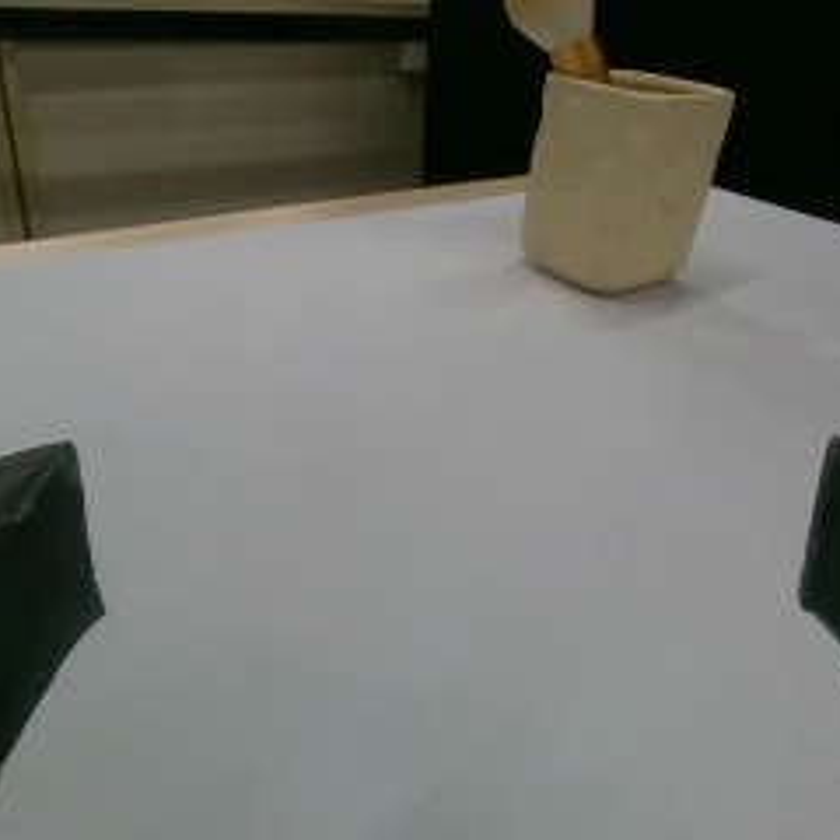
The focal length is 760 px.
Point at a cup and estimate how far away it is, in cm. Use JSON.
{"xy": [631, 134], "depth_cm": 38.3}
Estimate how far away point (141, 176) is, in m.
1.53
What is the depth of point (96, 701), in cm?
18.4
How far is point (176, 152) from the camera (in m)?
1.54
